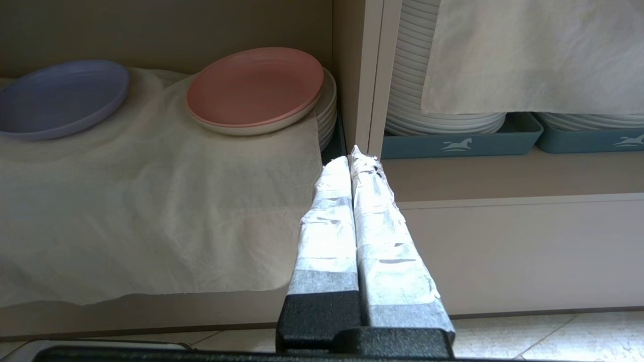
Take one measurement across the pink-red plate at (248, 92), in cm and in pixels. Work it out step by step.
Actual size ≈ 18.0 cm
Endpoints: (187, 105), (323, 78)
Size in pixels = √((323 − 187)² + (105 − 78)²) = 139 px
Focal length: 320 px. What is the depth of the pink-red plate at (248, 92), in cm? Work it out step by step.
Distance from the camera = focal length × actual size / size in pixels = 320 × 18.0 / 139 = 41.4 cm
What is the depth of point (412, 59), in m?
0.38
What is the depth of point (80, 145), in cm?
40.4
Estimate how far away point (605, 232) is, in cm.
47.7
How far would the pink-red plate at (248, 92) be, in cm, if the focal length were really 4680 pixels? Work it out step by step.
Distance from the camera = focal length × actual size / size in pixels = 4680 × 18.0 / 139 = 606.0 cm
